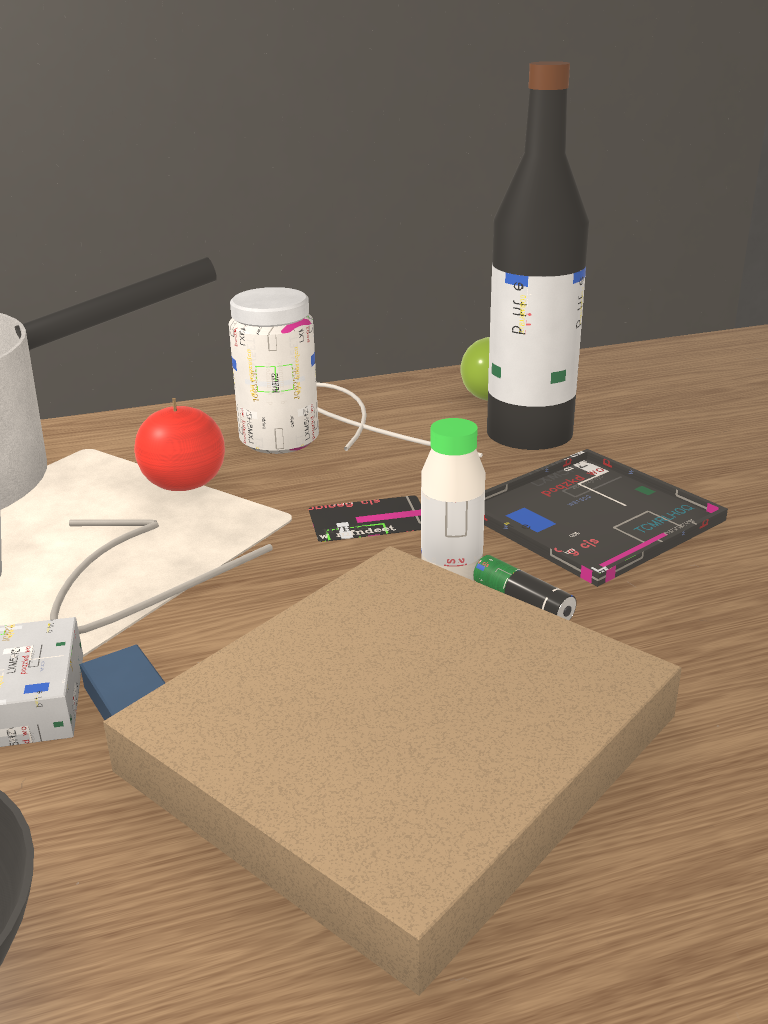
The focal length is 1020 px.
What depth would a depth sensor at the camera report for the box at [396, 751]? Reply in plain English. 0.496 metres from the camera.
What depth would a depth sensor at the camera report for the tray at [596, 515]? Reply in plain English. 0.766 metres from the camera.
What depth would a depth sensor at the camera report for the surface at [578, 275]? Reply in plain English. 0.817 metres from the camera.
